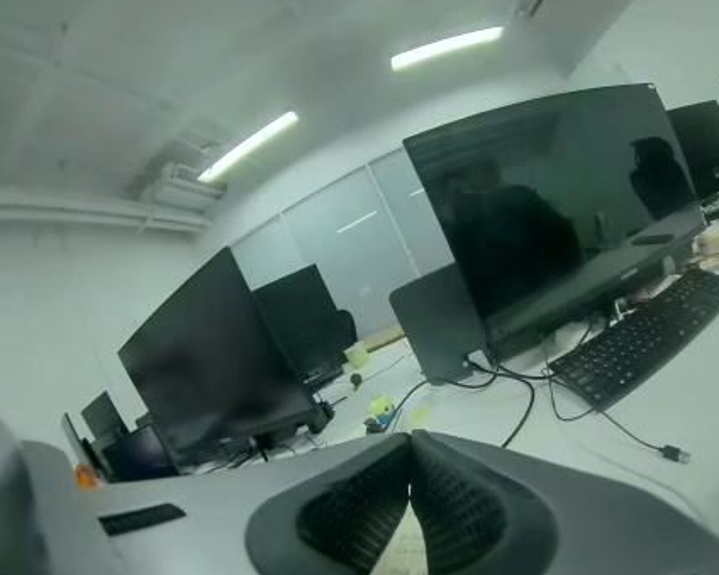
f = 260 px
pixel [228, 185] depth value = 138in.
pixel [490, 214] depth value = 15in.
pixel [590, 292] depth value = 14in.
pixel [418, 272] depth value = 121in.
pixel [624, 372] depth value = 9in.
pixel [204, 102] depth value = 95in.
